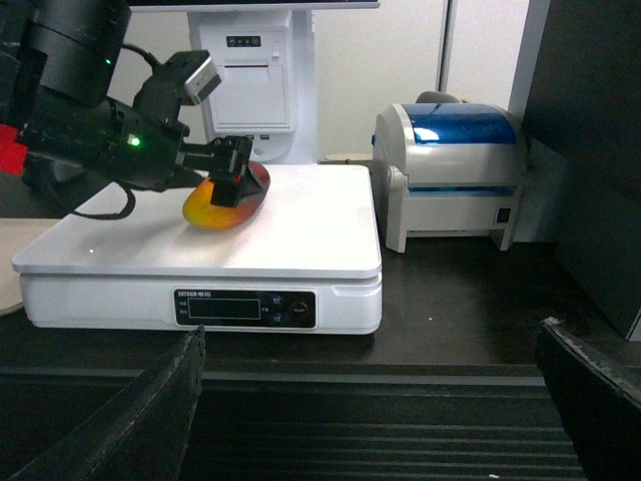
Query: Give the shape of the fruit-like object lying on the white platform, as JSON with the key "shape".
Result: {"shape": "oval"}
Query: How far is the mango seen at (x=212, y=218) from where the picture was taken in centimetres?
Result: The picture puts the mango seen at (x=212, y=218) at a depth of 39.6 cm.
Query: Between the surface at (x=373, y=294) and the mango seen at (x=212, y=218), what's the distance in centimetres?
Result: As the crow flies, the surface at (x=373, y=294) to the mango seen at (x=212, y=218) is 17.0 cm.
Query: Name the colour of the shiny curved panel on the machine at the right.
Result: Blue
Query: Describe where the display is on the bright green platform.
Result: The platform is white, not bright green, and its display is on the front side.
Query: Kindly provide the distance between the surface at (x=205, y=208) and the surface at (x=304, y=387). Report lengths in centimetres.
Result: The Euclidean distance from the surface at (x=205, y=208) to the surface at (x=304, y=387) measures 19.8 cm.
